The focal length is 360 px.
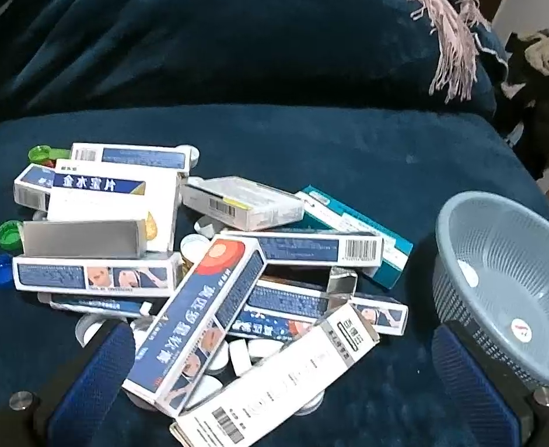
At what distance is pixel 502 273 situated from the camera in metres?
0.38

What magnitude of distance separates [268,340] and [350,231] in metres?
0.12

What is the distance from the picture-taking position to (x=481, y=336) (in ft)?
0.74

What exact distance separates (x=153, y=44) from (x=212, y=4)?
9.5 cm

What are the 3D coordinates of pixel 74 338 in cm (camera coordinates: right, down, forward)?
(-14.8, 8.5, 22.5)

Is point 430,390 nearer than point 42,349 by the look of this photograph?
No

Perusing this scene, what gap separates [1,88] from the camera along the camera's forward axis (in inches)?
14.06

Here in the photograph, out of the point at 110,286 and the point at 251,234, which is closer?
the point at 110,286

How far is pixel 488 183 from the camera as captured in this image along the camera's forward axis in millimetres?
555

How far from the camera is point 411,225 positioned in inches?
16.11

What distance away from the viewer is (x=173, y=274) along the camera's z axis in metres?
0.23

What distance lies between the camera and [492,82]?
857 millimetres

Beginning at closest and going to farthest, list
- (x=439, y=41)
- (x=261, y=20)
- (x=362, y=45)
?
(x=261, y=20) < (x=362, y=45) < (x=439, y=41)

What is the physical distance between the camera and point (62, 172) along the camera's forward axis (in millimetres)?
246

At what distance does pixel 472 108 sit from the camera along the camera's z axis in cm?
76.1

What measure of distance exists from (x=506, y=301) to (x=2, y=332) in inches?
19.40

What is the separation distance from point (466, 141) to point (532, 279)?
0.38 m

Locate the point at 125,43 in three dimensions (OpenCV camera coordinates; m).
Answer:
(-0.197, -0.234, 0.398)

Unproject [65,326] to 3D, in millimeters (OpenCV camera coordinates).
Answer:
(-158, 77, 229)

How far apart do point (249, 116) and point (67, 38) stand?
28.7 cm

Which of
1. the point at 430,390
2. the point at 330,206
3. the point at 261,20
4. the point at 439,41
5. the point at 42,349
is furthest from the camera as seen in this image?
the point at 439,41

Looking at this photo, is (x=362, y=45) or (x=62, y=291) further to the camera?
(x=362, y=45)

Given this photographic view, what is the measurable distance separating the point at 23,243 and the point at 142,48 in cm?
31.6
